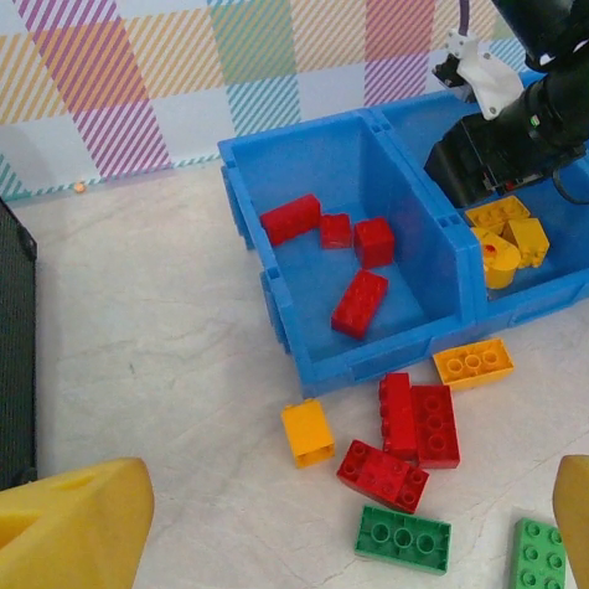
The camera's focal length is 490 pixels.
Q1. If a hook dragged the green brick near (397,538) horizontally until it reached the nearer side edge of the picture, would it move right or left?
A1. Right.

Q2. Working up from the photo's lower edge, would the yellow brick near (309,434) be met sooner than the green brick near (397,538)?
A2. No.

